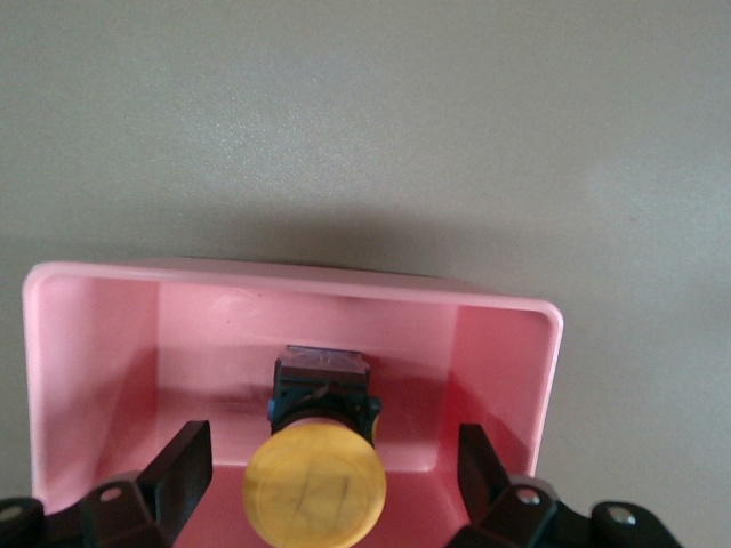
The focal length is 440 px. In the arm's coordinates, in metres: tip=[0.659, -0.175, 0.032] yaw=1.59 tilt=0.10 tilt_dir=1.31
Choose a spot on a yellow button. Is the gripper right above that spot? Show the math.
Yellow button: at (316, 485)
Going straight down, the gripper lands at: (339, 436)
Offset right in the picture ≈ -0.008 m
Offset up in the picture ≈ 0.012 m (measured in the arm's xy plane; from this camera angle, the point appears below the landing spot)
Picture right, in the arm's axes = (cos(yaw), sin(yaw)) = (cos(1.59), sin(1.59)) = (-0.019, 1.000)
Picture up, in the arm's axes = (-sin(yaw), cos(yaw)) = (-1.000, -0.019)
Move = offset right · picture right + offset up · picture up = -0.008 · (-0.019, 1.000) + 0.012 · (-1.000, -0.019) = (-0.012, -0.008) m
New position = tip + move = (0.659, -0.175) + (-0.012, -0.008) = (0.647, -0.183) m
Distance to move = √((-0.012)² + (-0.008)²) = 0.014 m
Lined up (within 0.02 m)? 0.014 < 0.02, so yes
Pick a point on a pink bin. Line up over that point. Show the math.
Pink bin: at (93, 344)
Going straight down, the gripper lands at: (339, 436)
Offset right in the picture ≈ -0.076 m
Offset up in the picture ≈ 0.043 m
Picture right, in the arm's axes = (cos(yaw), sin(yaw)) = (cos(1.59), sin(1.59)) = (-0.019, 1.000)
Picture up, in the arm's axes = (-sin(yaw), cos(yaw)) = (-1.000, -0.019)
Move = offset right · picture right + offset up · picture up = -0.076 · (-0.019, 1.000) + 0.043 · (-1.000, -0.019) = (-0.042, -0.077) m
New position = tip + move = (0.659, -0.175) + (-0.042, -0.077) = (0.617, -0.252) m
Distance to move = √((-0.042)² + (-0.077)²) = 0.088 m
Lined up already (within 0.02 m)? 0.088 ≥ 0.02, so no
